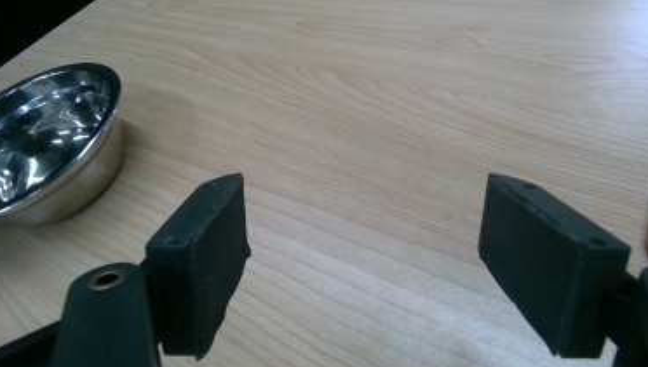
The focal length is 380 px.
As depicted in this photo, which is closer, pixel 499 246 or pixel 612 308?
pixel 612 308

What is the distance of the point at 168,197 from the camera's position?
9.18 inches

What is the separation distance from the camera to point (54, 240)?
23.5 centimetres

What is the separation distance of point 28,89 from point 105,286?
0.284m

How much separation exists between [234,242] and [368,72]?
0.199m

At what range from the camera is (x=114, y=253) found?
0.217 metres

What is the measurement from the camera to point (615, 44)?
0.220 m

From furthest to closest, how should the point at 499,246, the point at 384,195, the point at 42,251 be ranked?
the point at 42,251, the point at 384,195, the point at 499,246

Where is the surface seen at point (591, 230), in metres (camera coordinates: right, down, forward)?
(0.051, 0.009, 0.070)

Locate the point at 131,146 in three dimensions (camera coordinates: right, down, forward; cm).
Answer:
(-13.8, -2.6, 27.3)

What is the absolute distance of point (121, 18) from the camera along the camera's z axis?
42.1 centimetres

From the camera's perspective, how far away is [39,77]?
0.271 m

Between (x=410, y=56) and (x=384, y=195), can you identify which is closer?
(x=384, y=195)

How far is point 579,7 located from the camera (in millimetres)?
248

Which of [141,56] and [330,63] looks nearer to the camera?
[330,63]

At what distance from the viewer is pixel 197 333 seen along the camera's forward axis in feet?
0.235

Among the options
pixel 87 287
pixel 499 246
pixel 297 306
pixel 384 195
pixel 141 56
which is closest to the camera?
pixel 87 287

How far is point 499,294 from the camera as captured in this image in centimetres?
15.4

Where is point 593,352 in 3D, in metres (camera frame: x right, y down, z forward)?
(0.051, 0.032, 0.071)

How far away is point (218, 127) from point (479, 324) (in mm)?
199

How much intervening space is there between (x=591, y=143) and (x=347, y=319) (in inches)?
5.80

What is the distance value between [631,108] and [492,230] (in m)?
0.159
